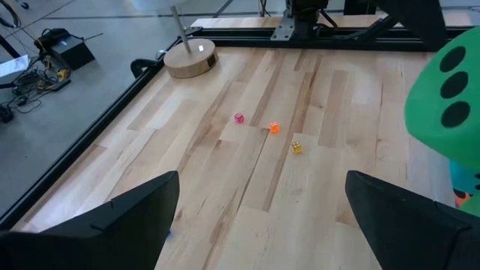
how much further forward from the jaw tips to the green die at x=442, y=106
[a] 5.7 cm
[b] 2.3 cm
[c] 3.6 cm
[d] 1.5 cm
[a]
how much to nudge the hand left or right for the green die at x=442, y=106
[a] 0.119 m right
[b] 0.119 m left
[a]
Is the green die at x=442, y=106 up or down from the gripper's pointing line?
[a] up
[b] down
[a]
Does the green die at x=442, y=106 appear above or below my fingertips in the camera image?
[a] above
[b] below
[a]
